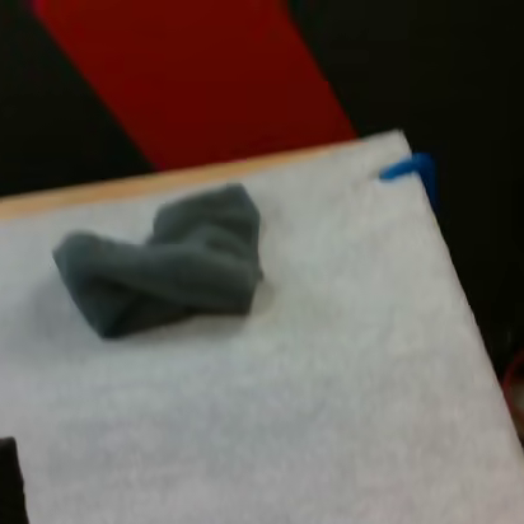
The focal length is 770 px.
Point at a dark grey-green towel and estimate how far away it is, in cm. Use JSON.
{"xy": [197, 266], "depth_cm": 62.8}
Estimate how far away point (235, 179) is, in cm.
80.5
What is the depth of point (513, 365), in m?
1.309
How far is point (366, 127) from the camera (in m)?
1.012
